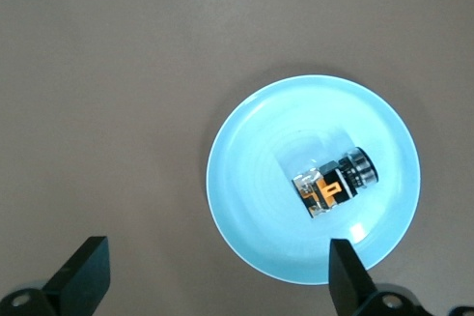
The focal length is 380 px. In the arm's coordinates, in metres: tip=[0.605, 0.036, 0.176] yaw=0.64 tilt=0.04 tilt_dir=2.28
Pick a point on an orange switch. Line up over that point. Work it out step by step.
Orange switch: pixel (336, 182)
Where the gripper would land: (232, 177)
Gap right in the picture ≈ 0.088 m
Gap up in the picture ≈ 0.001 m
Picture right, in the arm's axes = (cos(yaw), sin(yaw)) = (cos(0.64), sin(0.64)) = (0.802, 0.597)
Picture up, in the arm's axes = (-sin(yaw), cos(yaw)) = (-0.597, 0.802)
Move = gap right * picture right + gap up * picture up = 0.088 * (0.802, 0.597) + 0.001 * (-0.597, 0.802) = (0.070, 0.053) m
Goal = tip + move = (0.605, 0.036) + (0.070, 0.053) = (0.675, 0.089) m
Length of the move = sqrt(0.070^2 + 0.053^2) = 0.088 m
Already lined up (within 0.02 m)? 0.088 >= 0.02, so no
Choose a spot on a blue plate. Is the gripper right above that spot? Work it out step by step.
Blue plate: pixel (250, 191)
Where the gripper would land: (232, 177)
Gap right in the picture ≈ 0.017 m
Gap up in the picture ≈ -0.014 m
Picture right, in the arm's axes = (cos(yaw), sin(yaw)) = (cos(0.64), sin(0.64)) = (0.802, 0.597)
Picture up, in the arm's axes = (-sin(yaw), cos(yaw)) = (-0.597, 0.802)
Move = gap right * picture right + gap up * picture up = 0.017 * (0.802, 0.597) + (-0.014) * (-0.597, 0.802) = (0.022, -0.001) m
Goal = tip + move = (0.605, 0.036) + (0.022, -0.001) = (0.627, 0.035) m
Length of the move = sqrt(0.022^2 + (-0.001)^2) = 0.022 m
Lined up (within 0.02 m)? 0.022 >= 0.02, so no
